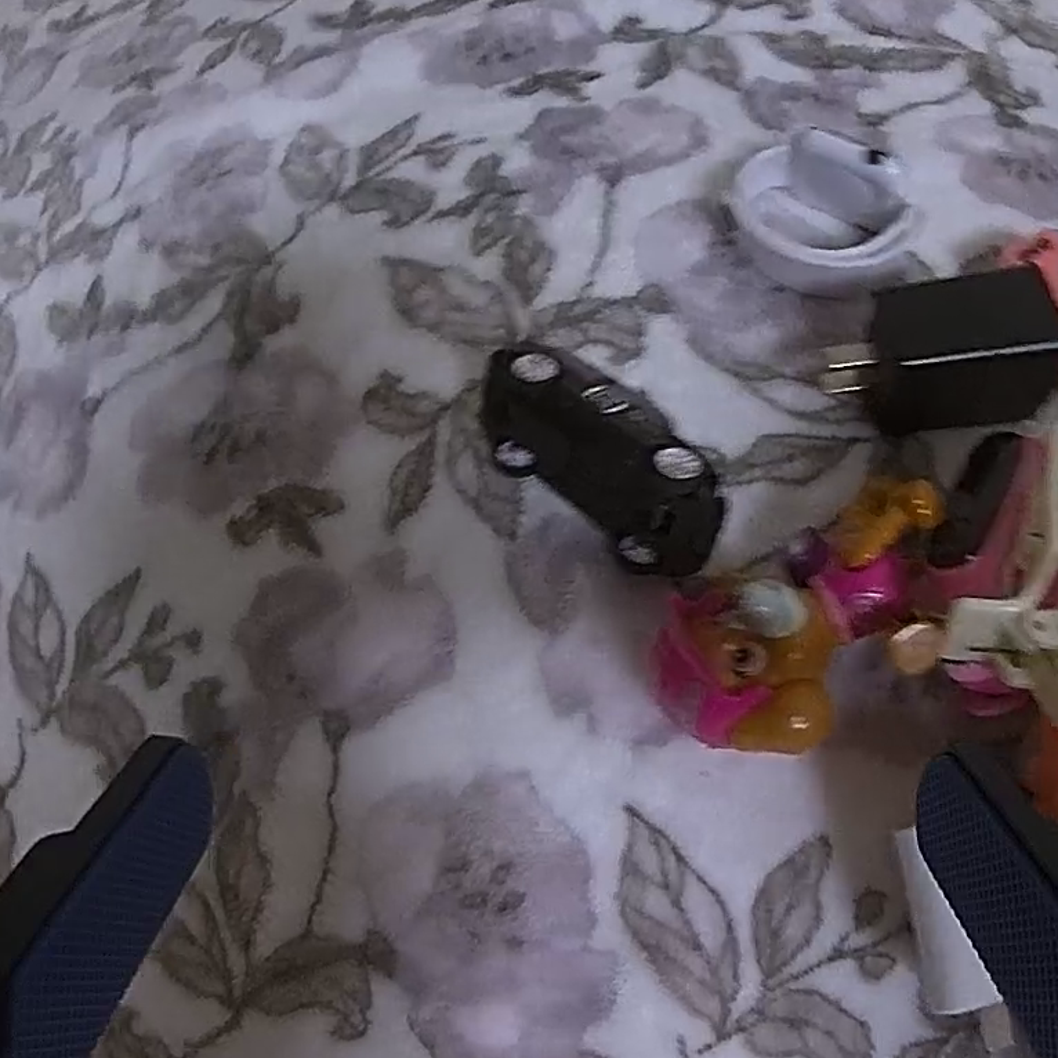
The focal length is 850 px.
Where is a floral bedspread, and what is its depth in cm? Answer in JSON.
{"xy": [61, 423], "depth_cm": 25.3}
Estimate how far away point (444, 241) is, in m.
0.266
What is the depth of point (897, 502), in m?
0.180
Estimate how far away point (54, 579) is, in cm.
22.8
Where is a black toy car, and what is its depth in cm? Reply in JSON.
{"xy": [560, 423], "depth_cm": 20.4}
